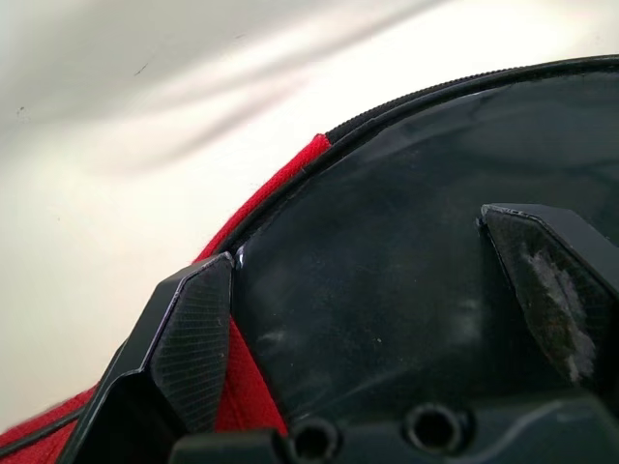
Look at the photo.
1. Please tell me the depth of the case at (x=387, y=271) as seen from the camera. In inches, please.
~3.8 inches.
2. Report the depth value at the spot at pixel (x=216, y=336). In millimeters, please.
~82 millimeters.
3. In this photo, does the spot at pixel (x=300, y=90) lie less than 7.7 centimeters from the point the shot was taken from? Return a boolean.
False
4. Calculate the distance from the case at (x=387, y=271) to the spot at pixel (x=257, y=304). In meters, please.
~0.034 meters.
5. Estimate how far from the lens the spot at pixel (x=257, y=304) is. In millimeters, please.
~97 millimeters.
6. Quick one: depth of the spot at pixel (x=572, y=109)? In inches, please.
~4.0 inches.
